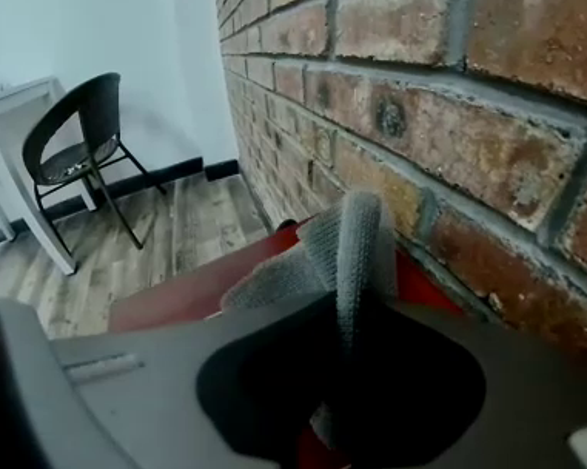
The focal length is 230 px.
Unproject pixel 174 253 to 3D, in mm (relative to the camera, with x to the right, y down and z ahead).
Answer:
(-481, 89, 955)

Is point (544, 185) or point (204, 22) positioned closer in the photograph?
point (544, 185)

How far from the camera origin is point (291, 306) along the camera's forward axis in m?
0.095

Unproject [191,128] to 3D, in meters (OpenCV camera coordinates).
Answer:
(-0.595, -0.558, 1.214)

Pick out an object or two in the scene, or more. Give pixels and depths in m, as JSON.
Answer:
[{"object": "cloth", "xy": [356, 242], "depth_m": 0.102}]

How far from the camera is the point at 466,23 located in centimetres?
5.4

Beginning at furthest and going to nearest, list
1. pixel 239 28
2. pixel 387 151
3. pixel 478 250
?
pixel 239 28
pixel 387 151
pixel 478 250

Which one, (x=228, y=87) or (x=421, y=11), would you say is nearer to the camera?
(x=421, y=11)

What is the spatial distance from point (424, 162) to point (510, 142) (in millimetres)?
54

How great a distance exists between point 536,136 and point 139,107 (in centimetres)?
150.9

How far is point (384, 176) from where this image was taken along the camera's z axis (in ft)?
0.517

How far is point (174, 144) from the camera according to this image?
1252 mm

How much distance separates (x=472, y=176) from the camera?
0.293 ft

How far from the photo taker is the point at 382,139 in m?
0.142

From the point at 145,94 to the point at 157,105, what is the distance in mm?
87

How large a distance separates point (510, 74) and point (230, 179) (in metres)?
1.373

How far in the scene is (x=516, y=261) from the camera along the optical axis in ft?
0.270

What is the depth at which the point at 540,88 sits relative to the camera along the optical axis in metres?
0.042
